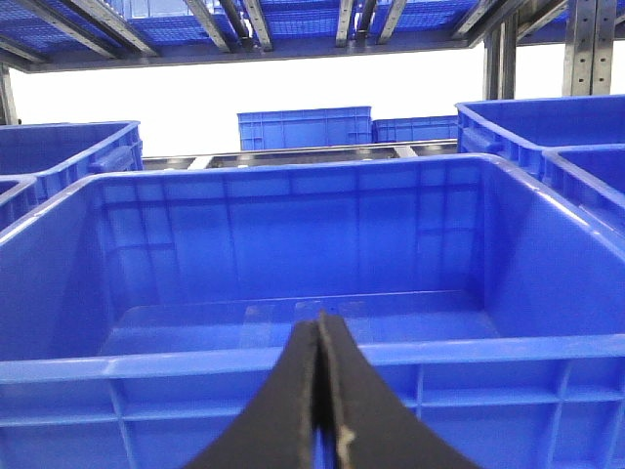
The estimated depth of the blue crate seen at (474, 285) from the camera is 21 in.
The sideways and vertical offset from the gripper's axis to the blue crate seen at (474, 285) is 7 in right and 7 in down.
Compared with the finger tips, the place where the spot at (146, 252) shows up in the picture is higher.
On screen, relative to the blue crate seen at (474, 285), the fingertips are lower.
